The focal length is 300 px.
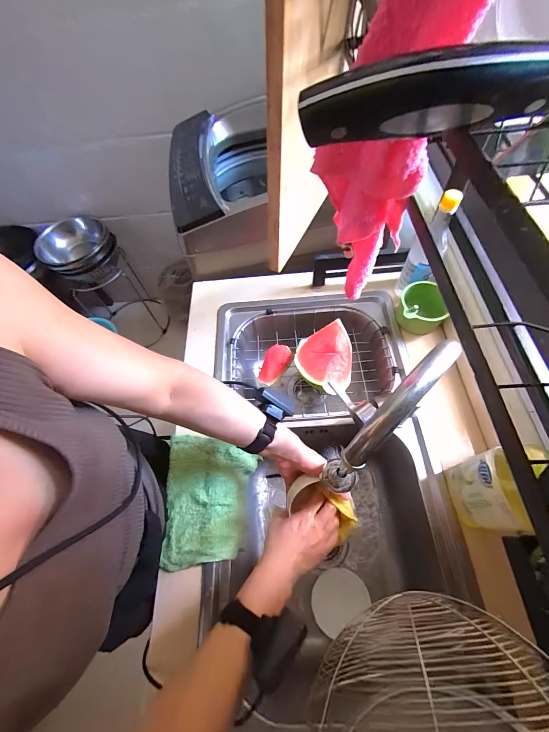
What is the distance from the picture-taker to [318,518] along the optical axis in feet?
1.546

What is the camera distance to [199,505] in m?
0.526

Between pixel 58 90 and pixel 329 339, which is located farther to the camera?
pixel 58 90

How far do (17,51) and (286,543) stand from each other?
1.425 metres

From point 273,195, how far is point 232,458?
44.4 cm

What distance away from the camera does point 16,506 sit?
0.632 ft

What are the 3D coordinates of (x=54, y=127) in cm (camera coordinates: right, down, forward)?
(-78.1, -84.6, 105.1)

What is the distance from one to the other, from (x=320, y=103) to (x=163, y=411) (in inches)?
13.30

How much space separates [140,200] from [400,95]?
1.491m

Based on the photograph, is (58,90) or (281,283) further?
(58,90)

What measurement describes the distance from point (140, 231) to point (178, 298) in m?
0.360

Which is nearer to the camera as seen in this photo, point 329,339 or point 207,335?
point 329,339

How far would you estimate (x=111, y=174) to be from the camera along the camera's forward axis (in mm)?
1214

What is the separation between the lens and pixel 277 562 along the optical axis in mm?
418

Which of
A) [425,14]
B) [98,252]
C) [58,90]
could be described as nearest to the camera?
[425,14]

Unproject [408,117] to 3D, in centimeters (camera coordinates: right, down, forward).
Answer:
(6.0, -11.3, 13.4)

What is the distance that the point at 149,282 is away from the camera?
1780mm

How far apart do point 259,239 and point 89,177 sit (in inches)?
39.04

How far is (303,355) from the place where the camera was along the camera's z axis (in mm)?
656

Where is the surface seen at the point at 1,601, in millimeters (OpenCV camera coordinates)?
(-168, 145, 183)

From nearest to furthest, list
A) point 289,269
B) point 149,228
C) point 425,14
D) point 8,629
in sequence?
point 425,14 < point 8,629 < point 289,269 < point 149,228

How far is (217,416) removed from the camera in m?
0.404

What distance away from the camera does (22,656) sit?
0.613 feet
